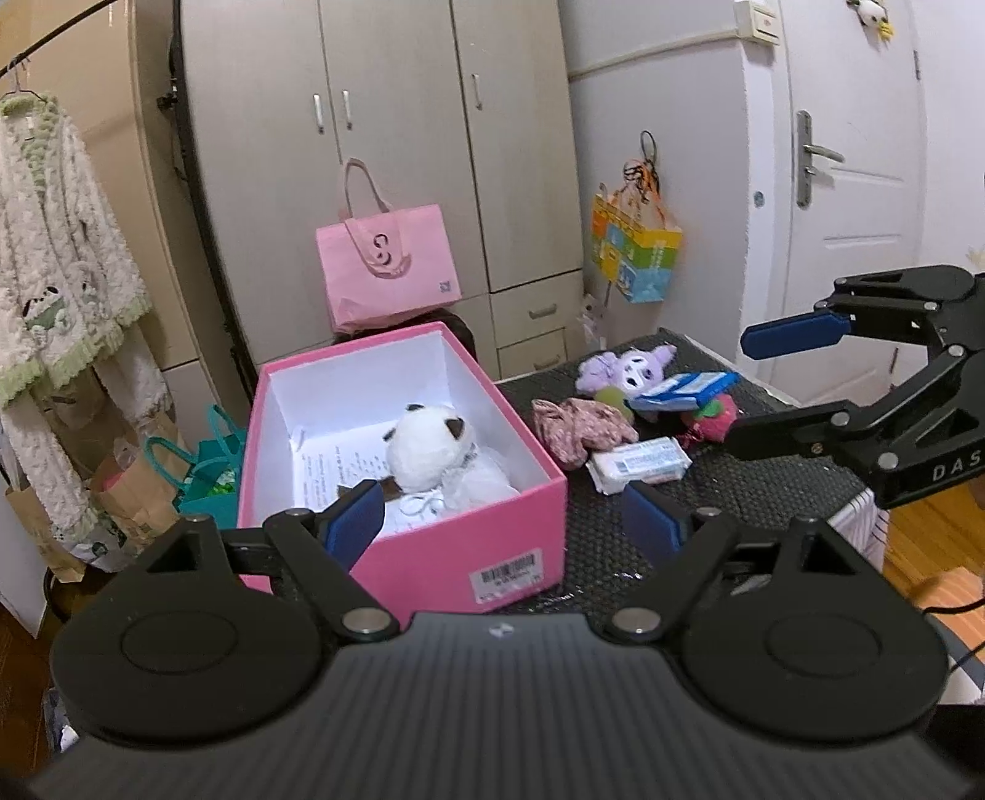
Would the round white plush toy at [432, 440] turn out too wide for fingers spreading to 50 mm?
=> yes
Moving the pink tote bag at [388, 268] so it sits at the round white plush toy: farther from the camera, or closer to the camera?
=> closer
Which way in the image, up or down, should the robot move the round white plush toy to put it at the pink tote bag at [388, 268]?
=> up
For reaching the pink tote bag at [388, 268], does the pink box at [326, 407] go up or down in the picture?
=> up
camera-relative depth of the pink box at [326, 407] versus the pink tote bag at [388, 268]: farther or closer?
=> closer
